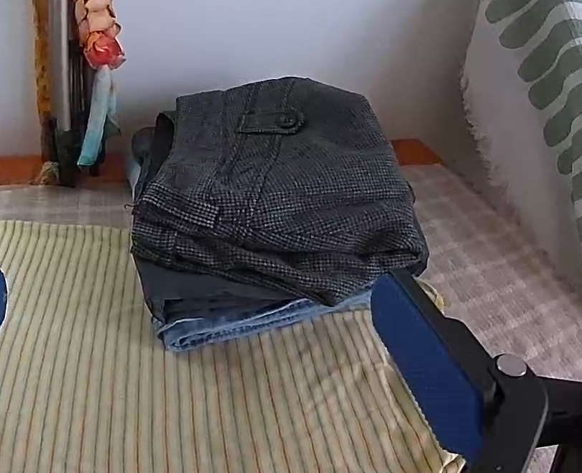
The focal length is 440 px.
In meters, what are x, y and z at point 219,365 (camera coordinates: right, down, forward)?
(-0.049, 0.098, 0.325)

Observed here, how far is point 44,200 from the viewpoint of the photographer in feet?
1.41

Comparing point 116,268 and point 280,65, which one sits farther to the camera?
point 280,65

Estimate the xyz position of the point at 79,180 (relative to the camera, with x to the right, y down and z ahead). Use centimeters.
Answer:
(-24.2, -6.0, 46.8)

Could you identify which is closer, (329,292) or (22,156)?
(329,292)

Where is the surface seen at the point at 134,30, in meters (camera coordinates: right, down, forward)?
(-0.175, -0.234, 0.446)

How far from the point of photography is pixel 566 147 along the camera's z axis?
1.541 ft

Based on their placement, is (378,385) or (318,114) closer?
(378,385)

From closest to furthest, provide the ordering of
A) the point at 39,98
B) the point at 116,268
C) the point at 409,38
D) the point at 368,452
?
the point at 368,452 → the point at 116,268 → the point at 39,98 → the point at 409,38

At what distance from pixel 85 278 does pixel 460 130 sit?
0.64 meters

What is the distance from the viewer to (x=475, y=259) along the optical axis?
0.47m

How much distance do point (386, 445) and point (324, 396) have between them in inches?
2.41

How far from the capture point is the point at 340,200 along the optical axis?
0.33 metres

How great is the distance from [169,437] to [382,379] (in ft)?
0.53

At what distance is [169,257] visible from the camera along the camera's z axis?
0.31 m

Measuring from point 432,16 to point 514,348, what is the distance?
1.479 feet

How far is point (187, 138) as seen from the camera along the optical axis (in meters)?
0.40

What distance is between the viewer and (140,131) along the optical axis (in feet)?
1.48

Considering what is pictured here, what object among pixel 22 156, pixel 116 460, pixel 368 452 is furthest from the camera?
pixel 22 156

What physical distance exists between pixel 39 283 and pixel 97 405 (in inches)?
5.38

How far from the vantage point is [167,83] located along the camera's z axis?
19.78 inches

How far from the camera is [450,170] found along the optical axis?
630mm

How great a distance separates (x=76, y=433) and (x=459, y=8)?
0.69 meters
